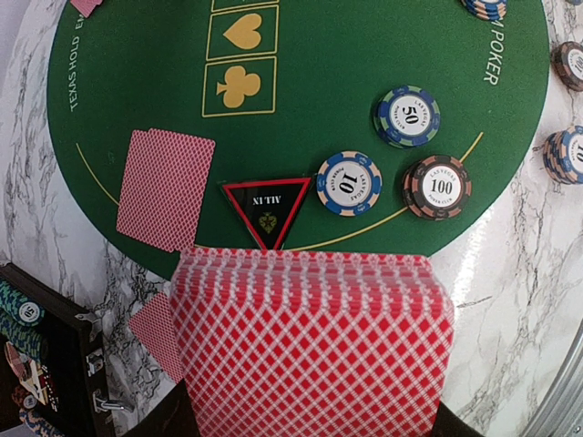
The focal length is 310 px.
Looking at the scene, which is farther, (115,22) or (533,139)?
(115,22)

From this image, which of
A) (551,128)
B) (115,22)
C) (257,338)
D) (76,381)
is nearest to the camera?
(257,338)

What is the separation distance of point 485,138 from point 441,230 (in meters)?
0.072

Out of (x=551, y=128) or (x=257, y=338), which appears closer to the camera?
(x=257, y=338)

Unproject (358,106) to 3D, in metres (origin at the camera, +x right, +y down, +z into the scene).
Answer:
(0.041, -0.078, 0.191)

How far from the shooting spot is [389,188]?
195 mm

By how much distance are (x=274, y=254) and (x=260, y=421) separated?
0.044 metres

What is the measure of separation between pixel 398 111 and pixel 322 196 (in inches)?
2.88

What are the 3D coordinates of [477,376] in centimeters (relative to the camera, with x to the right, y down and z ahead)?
(14.9, 12.5, 20.2)

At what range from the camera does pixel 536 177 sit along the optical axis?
17.6 centimetres

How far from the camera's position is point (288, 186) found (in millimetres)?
196

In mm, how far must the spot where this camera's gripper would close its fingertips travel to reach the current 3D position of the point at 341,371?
42

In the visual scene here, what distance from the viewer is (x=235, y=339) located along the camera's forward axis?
63 millimetres

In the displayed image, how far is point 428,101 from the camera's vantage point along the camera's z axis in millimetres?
173

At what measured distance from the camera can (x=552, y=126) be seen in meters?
0.167

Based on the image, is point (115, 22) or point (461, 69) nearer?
point (461, 69)

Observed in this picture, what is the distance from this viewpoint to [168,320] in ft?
0.790

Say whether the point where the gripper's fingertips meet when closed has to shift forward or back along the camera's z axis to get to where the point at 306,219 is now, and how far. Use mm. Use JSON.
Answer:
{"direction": "forward", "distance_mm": 114}

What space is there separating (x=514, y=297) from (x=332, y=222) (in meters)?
0.153

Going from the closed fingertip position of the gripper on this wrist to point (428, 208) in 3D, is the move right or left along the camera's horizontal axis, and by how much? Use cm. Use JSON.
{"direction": "right", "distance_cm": 8.0}

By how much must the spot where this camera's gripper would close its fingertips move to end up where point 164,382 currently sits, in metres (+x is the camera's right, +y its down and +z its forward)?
(-0.130, 0.101, 0.161)

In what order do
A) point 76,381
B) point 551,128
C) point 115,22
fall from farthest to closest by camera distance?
point 76,381 → point 115,22 → point 551,128

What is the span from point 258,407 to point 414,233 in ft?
0.530

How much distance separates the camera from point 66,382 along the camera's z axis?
0.862 feet

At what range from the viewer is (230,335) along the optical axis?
6.3 centimetres

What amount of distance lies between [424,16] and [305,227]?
0.580 ft

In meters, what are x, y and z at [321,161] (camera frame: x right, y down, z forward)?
(0.016, -0.042, 0.200)
